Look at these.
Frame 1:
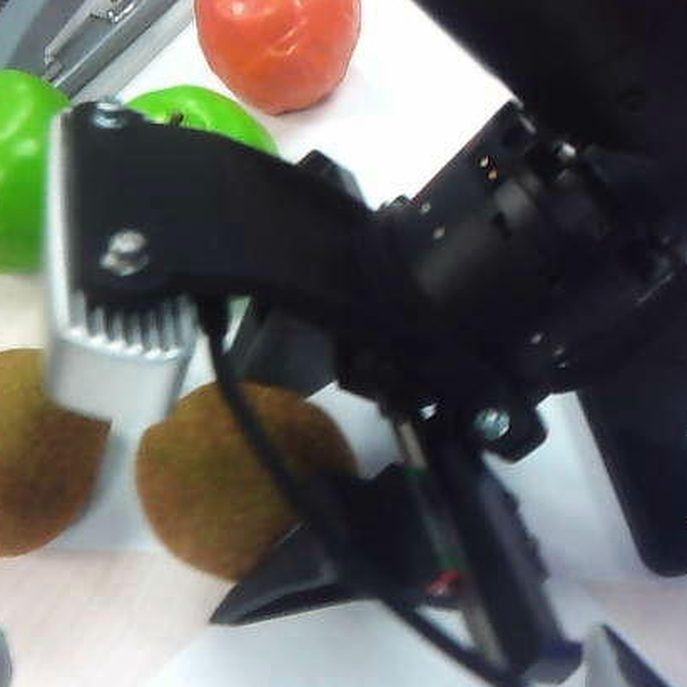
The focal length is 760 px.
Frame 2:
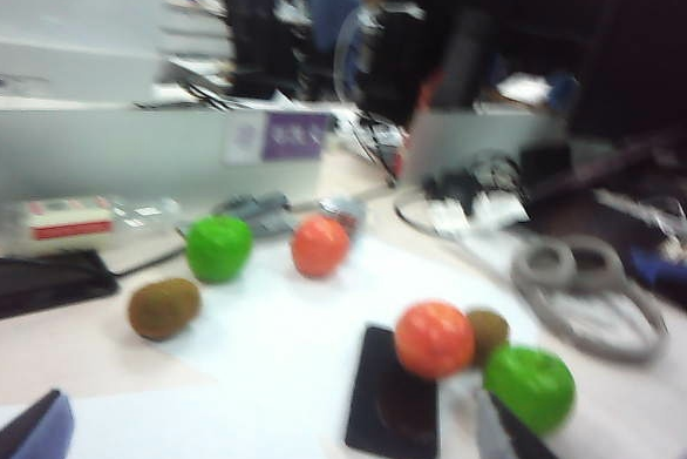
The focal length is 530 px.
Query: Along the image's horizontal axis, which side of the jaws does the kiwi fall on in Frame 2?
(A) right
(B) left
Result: (B) left
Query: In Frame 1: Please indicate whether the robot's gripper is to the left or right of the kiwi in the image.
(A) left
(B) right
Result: (B) right
